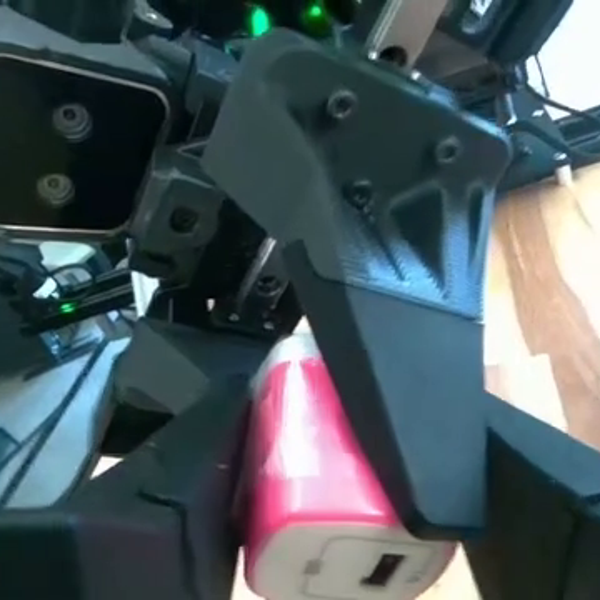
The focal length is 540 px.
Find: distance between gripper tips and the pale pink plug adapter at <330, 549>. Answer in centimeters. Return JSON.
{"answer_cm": 3.8}
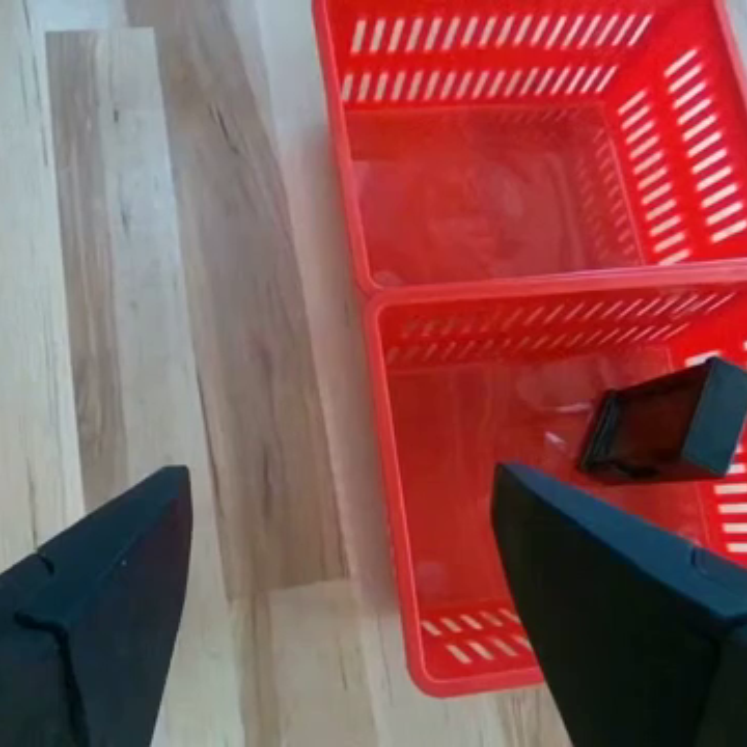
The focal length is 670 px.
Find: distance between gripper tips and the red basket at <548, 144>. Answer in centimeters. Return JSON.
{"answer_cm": 23.7}
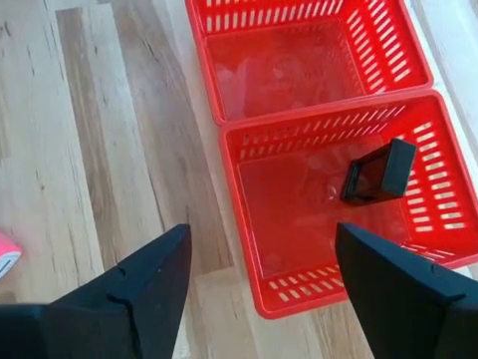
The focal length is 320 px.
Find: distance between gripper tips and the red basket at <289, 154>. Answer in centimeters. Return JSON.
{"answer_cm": 15.1}
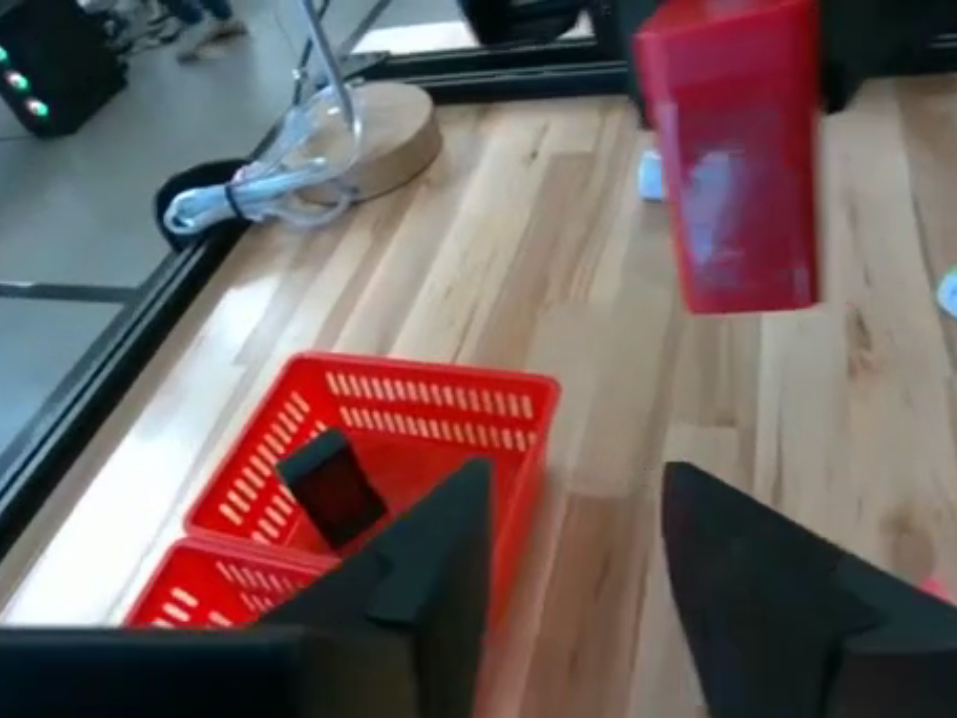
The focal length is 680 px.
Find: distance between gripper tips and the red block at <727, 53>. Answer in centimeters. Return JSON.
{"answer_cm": 7.7}
